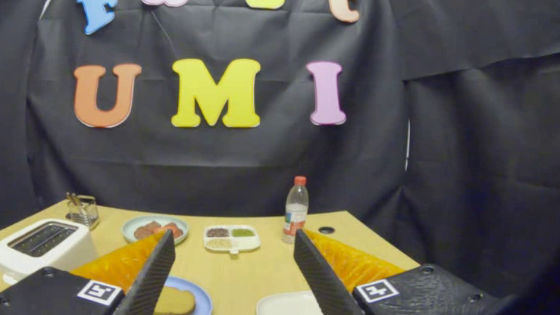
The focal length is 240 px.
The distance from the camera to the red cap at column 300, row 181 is 67.3 centimeters.
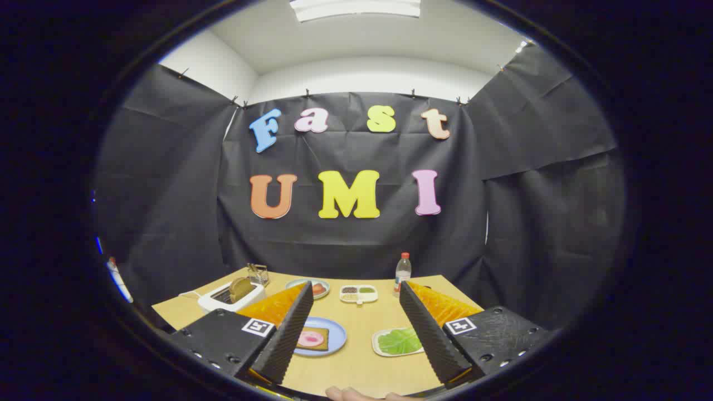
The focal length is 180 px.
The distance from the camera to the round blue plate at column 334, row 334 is 37.9 centimeters.
